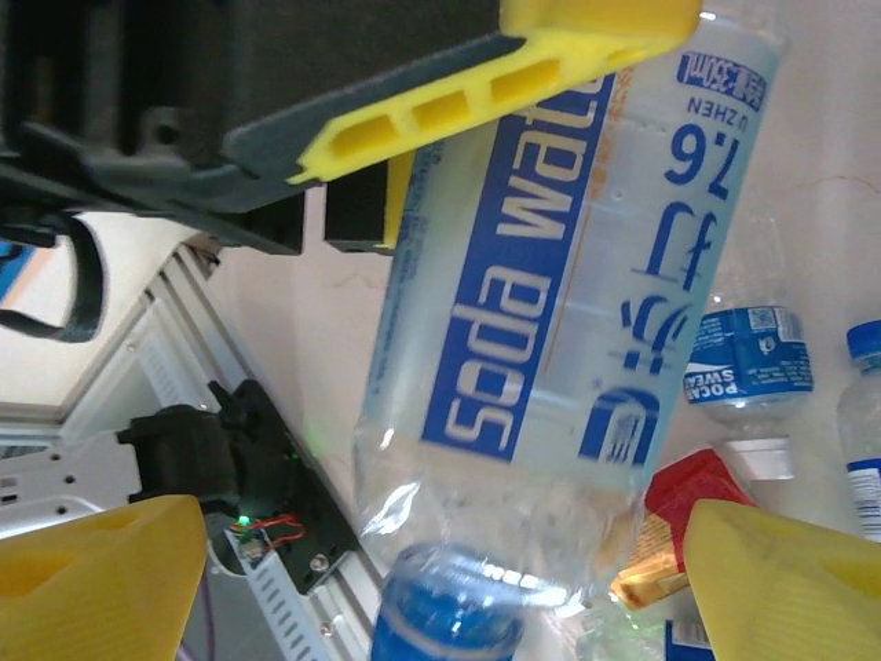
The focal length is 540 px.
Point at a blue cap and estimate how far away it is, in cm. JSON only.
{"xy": [863, 338], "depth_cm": 27.7}
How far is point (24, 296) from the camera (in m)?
0.554
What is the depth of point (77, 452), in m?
0.334
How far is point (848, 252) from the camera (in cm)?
31.3
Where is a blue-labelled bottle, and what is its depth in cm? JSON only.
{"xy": [565, 230], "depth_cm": 8.6}
